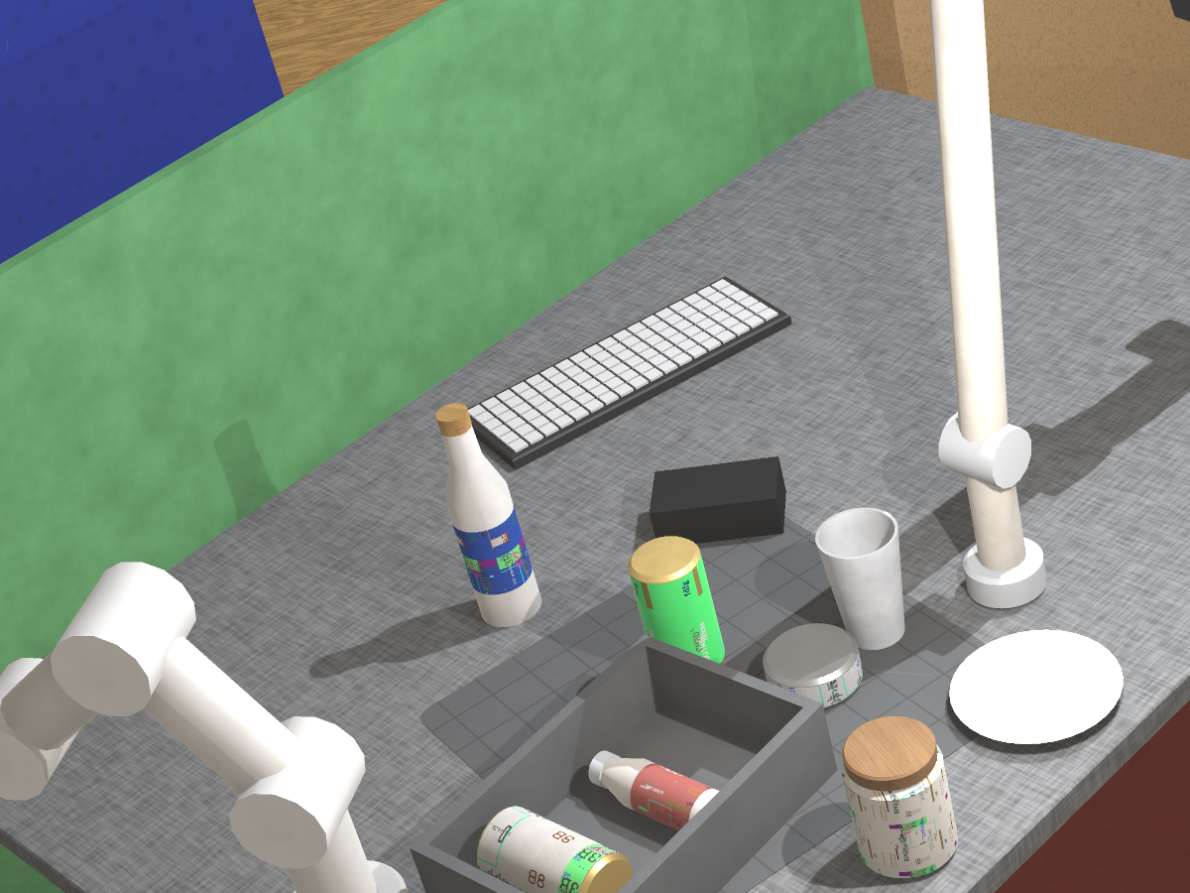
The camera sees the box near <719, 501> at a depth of 2.32 m.
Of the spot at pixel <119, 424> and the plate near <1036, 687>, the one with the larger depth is the spot at pixel <119, 424>.
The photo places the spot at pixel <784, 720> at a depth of 2.03 m.
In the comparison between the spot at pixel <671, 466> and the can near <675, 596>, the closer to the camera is the can near <675, 596>.
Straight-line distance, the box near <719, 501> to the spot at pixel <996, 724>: 0.41 m.
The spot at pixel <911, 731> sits 1.89 m from the camera.
